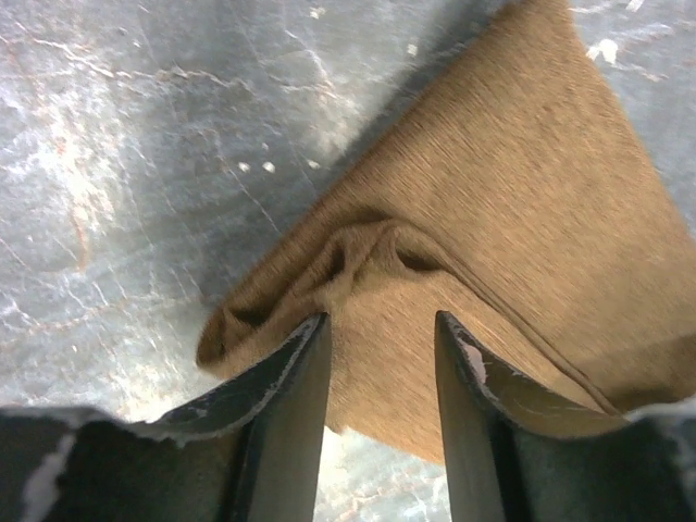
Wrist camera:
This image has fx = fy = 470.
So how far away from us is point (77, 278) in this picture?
14.5 centimeters
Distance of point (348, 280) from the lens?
15.5 centimeters
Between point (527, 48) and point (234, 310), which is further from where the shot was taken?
point (234, 310)
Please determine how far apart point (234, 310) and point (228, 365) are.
1.9 centimeters
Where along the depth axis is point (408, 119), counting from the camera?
14.6 centimeters
